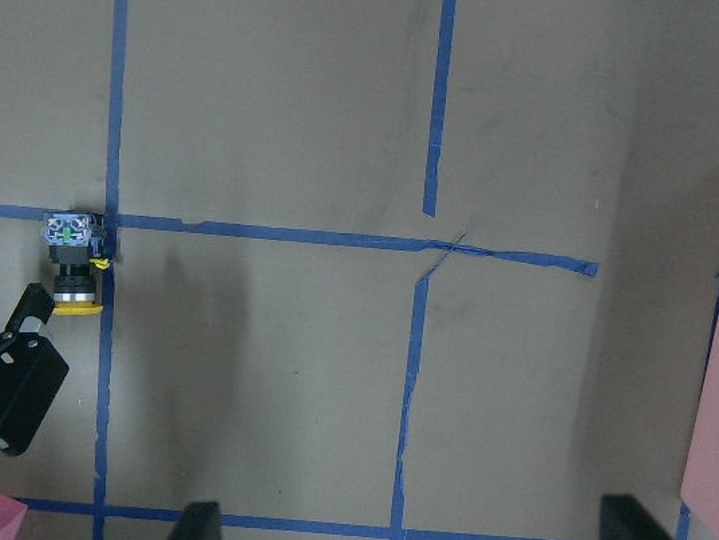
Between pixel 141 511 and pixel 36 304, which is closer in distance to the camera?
pixel 36 304

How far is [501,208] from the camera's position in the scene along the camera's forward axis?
0.476m

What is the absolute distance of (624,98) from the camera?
1.534 feet

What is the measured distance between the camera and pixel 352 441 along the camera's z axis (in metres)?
0.494

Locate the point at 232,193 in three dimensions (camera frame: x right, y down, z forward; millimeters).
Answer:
(-97, -58, 475)

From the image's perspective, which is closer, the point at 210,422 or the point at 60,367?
the point at 60,367

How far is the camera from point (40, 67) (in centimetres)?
46.6

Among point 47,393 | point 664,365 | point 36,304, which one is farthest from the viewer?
point 664,365

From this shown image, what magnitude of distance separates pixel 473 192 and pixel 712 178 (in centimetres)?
18.2

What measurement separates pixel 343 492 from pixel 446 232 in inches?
8.83

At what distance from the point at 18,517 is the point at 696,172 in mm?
591

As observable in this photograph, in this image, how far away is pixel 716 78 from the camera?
0.466m

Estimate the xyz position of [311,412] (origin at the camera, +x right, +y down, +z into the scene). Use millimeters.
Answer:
(-38, 113, 492)

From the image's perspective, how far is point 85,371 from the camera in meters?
0.489

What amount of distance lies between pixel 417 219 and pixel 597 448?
0.770 ft

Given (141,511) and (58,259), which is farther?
(141,511)

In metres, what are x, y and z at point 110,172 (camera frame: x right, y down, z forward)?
(-0.189, -0.074, 0.474)

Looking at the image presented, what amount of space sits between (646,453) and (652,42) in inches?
12.51

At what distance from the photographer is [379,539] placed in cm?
50.2

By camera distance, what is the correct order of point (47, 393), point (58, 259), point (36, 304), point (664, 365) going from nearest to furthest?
point (47, 393) → point (36, 304) → point (58, 259) → point (664, 365)

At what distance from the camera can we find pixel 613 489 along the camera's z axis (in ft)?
1.633

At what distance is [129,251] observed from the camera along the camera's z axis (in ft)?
1.575

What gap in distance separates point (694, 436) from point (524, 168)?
25.4 centimetres
